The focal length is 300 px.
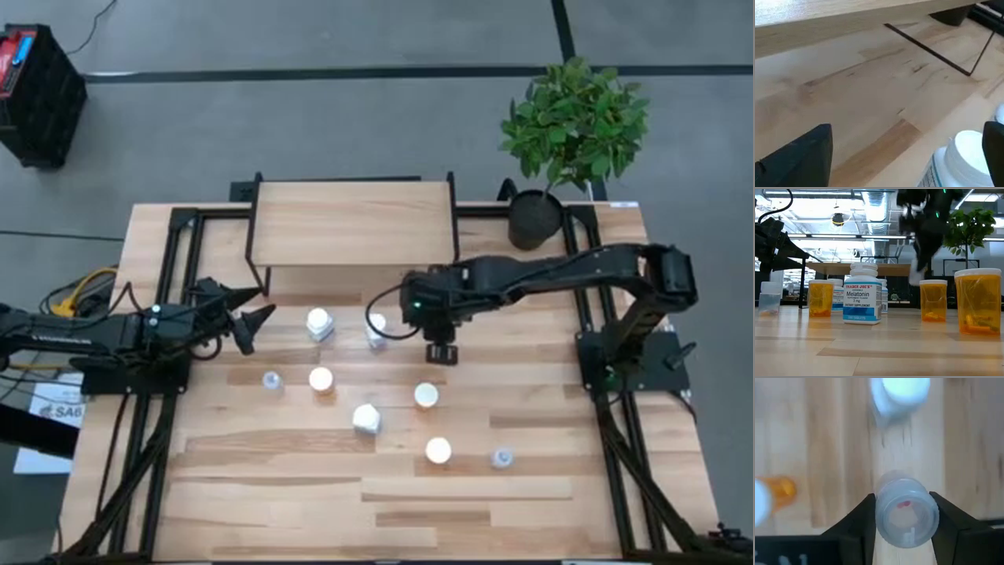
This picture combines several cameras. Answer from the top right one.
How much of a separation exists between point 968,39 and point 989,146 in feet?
1.791

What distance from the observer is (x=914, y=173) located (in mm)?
279

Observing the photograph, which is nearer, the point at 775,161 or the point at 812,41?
the point at 775,161

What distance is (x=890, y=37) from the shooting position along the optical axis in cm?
50.1

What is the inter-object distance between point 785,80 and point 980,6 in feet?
1.918

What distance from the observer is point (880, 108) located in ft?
1.116

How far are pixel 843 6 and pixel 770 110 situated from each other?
0.565 feet

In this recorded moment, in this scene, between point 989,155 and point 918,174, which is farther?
point 918,174

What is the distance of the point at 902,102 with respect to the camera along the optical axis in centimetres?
36.3

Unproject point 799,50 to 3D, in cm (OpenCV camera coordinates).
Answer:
(-10.3, -5.6, 38.7)

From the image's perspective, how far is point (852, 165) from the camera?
10.45 inches

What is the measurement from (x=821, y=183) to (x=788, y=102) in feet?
0.736

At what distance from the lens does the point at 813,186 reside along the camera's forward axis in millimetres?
86

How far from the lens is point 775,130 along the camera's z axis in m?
0.270

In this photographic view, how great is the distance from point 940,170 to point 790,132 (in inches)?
5.53

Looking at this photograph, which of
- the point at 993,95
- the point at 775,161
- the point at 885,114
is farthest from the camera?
the point at 993,95

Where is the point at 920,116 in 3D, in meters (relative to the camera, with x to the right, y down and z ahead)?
(0.047, 0.026, 0.351)

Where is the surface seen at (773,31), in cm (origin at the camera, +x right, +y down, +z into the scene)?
(-4.1, -2.4, 11.5)

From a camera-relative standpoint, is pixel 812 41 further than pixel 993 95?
No

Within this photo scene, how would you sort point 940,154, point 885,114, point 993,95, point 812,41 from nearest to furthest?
point 812,41 → point 940,154 → point 885,114 → point 993,95

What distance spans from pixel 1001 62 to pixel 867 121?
358 mm

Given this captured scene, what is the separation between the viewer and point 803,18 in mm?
126

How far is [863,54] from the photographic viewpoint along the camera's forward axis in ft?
1.401
